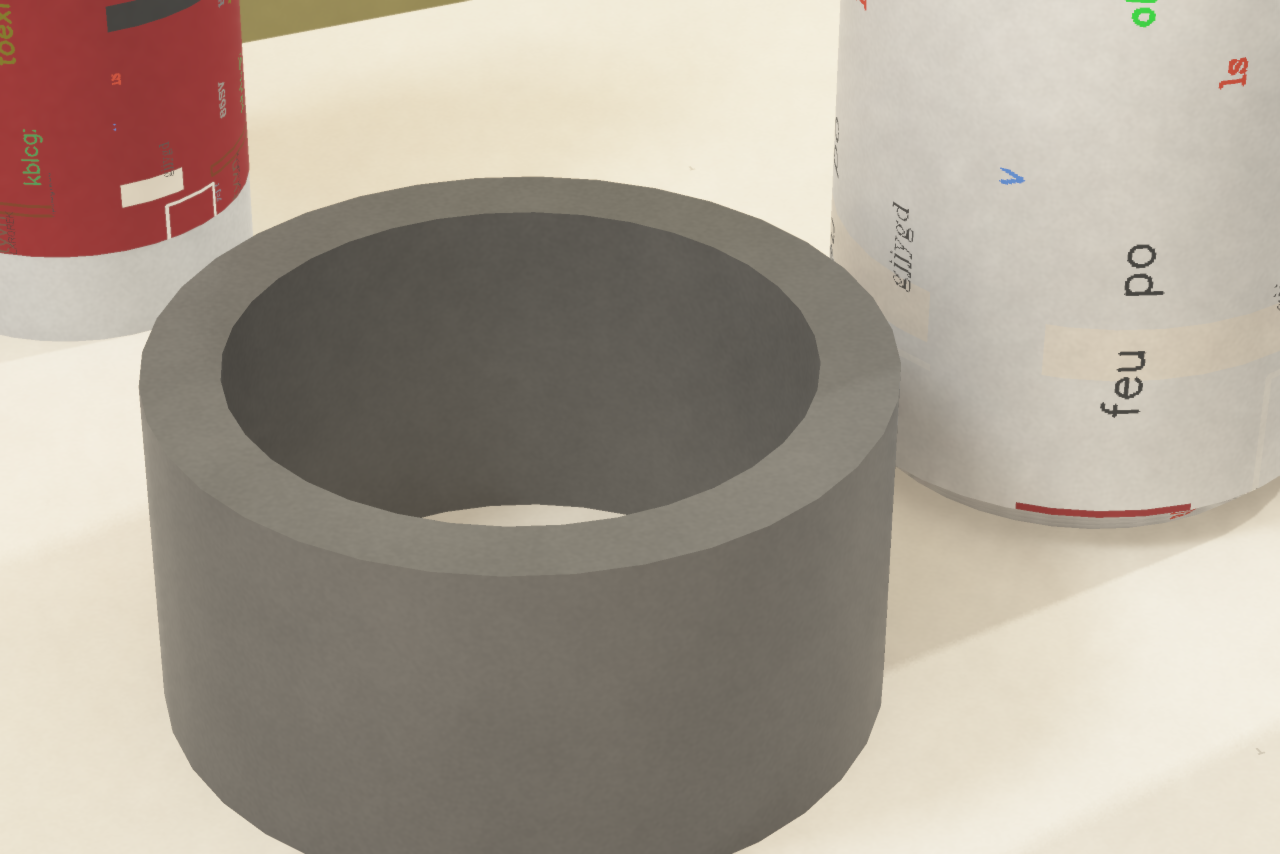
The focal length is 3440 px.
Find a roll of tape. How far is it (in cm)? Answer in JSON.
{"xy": [521, 634], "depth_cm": 40.1}
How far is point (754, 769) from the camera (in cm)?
42.5
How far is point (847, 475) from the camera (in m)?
0.415
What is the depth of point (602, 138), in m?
0.590
